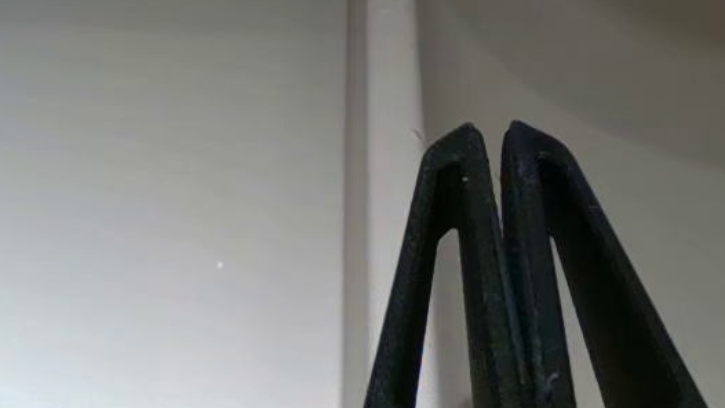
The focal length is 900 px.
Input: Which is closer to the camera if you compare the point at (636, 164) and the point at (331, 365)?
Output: the point at (331, 365)
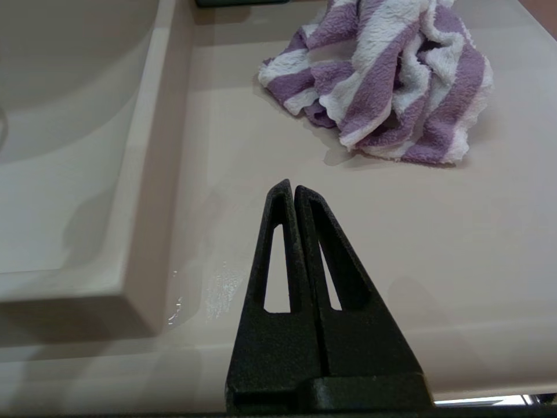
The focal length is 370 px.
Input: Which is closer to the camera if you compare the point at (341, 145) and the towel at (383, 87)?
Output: the towel at (383, 87)
